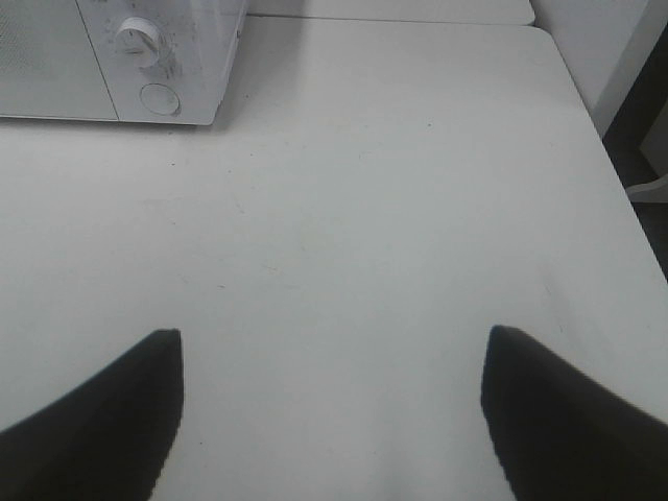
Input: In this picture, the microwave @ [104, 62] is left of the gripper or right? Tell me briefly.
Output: Compared with the jaws, the microwave @ [104, 62] is off to the left.
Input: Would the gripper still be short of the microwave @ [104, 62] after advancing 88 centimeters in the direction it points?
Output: No.
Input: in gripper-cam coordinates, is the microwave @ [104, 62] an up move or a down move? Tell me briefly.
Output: For pointing at the microwave @ [104, 62], the required shift in the wrist image is up.
